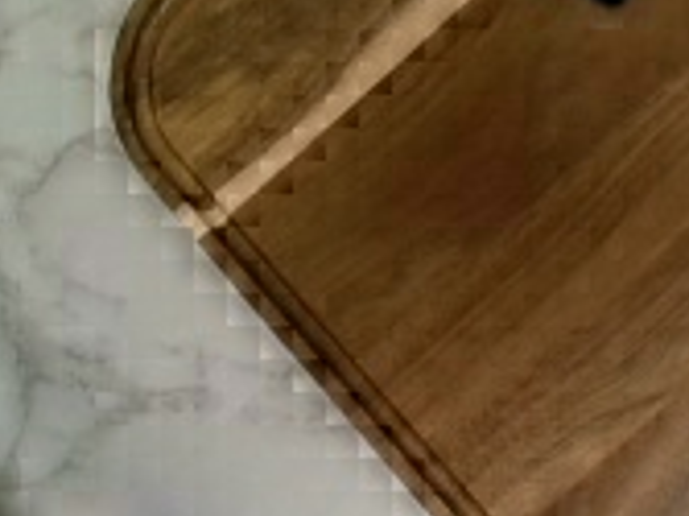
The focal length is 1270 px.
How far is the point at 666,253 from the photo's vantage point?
0.440 meters

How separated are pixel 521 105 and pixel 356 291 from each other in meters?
0.090

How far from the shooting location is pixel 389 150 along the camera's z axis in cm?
47.3

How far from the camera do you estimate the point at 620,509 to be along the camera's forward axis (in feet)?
1.427

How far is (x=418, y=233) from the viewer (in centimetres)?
46.6

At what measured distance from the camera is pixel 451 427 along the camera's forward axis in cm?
45.4

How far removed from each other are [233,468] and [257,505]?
0.055 feet

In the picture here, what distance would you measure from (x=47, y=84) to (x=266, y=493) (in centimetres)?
18.0

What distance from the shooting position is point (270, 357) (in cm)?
48.8

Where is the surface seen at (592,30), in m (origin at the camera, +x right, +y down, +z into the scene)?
(0.089, -0.083, 0.457)

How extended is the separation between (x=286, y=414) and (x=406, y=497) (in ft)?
0.180

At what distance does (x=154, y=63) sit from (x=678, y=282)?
21.5 centimetres

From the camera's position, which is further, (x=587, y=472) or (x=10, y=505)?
(x=10, y=505)

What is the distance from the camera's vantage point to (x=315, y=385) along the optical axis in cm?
48.2

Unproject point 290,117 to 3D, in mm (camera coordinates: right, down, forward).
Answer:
(-19, -52, 486)

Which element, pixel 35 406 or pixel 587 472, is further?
pixel 35 406

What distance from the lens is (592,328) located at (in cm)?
44.4

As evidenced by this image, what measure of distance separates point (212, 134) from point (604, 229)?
0.152m

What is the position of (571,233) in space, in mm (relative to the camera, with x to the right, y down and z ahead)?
(80, -9, 450)

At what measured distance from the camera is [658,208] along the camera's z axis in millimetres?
443

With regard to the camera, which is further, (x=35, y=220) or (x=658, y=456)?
(x=35, y=220)
